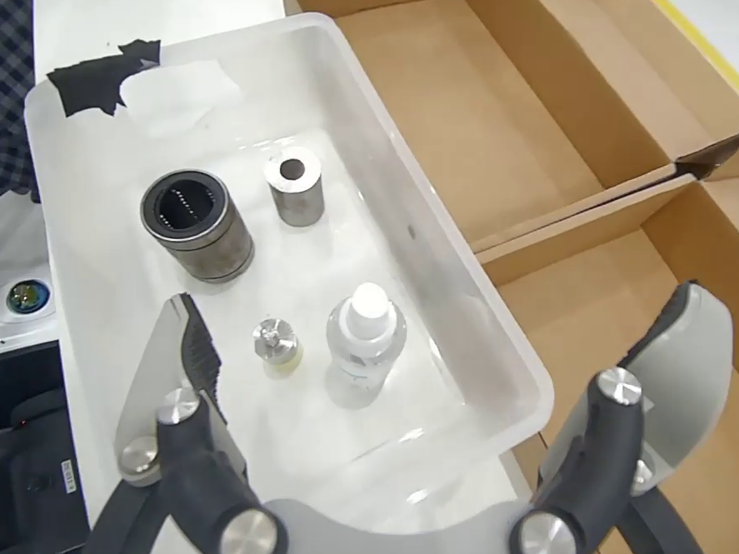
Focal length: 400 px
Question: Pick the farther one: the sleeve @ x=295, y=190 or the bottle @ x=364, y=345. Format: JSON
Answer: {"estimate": "sleeve"}

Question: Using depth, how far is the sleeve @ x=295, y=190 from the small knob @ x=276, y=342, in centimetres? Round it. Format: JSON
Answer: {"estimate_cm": 10}

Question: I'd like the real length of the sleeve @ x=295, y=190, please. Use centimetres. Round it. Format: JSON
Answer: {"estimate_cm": 6}

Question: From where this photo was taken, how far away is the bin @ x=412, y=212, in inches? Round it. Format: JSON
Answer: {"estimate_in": 10}

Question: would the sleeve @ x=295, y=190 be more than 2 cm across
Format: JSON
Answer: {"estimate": true}

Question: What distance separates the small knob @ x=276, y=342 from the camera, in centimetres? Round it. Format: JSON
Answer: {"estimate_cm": 23}

